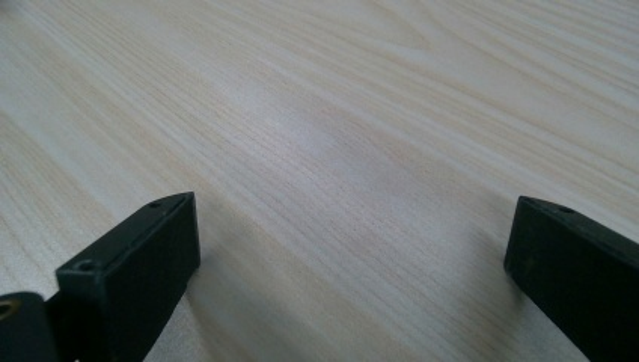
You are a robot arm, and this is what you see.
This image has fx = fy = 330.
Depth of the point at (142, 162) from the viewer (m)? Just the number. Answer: 0.114
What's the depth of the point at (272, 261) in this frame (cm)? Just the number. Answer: 9.9
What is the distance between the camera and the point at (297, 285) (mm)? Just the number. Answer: 95
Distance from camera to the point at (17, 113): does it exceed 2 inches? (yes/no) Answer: Yes.
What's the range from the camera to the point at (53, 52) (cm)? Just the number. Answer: 14.0
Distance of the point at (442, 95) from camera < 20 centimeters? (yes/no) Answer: Yes.
